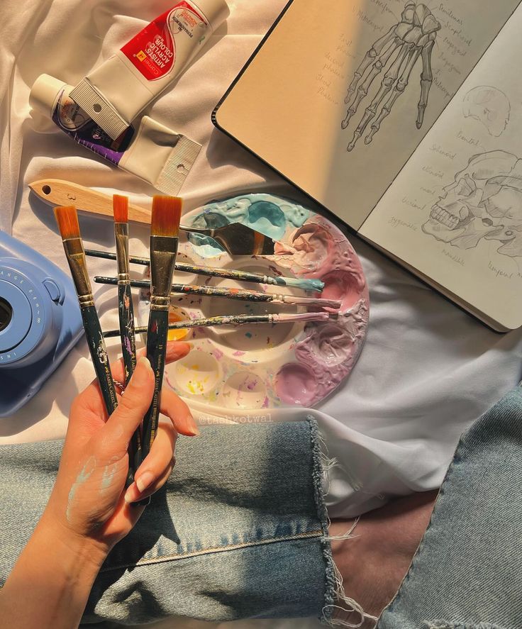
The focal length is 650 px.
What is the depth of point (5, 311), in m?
0.457
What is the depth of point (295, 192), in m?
0.506
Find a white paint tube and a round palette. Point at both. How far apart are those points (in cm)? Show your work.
White paint tube: pixel (130, 147), depth ≈ 49.9 cm
Round palette: pixel (266, 344), depth ≈ 50.3 cm
Gap in the image plane ≈ 18.5 cm
Depth gap = 50.3 - 49.9 = 0.4 cm
Total distance = √(gap in the image plane² + depth gap²) = √(18.5² + 0.4²) = 18.5 cm
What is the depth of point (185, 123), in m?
0.506
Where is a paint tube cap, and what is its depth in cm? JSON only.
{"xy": [45, 93], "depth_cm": 47.8}
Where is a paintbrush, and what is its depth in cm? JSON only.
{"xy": [125, 313], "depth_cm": 40.1}
